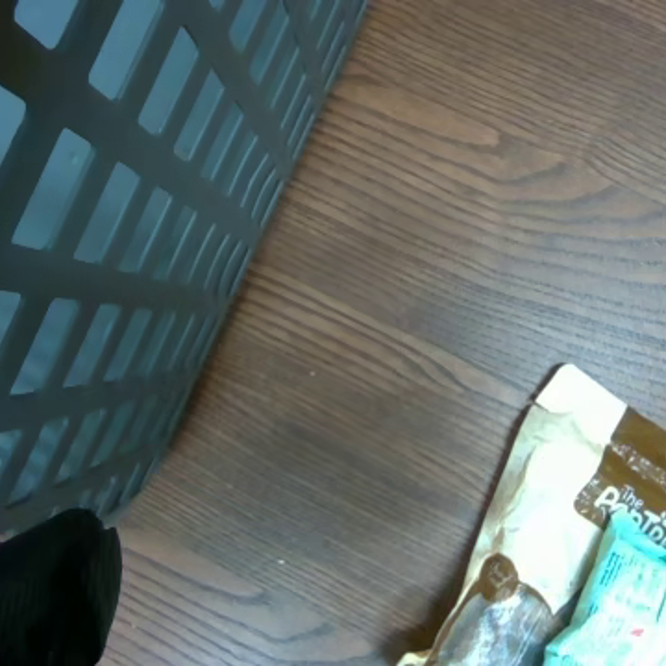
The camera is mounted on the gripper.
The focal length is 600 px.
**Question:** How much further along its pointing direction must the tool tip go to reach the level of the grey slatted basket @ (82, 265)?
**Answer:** Around 8.0 centimeters.

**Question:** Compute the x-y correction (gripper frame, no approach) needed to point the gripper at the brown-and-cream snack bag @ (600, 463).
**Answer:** 10.4 centimeters to the right, 12.3 centimeters down.

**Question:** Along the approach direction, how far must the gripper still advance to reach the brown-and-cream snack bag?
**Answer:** Around 17.8 centimeters.

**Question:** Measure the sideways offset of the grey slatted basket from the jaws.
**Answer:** 8.3 centimeters to the left.

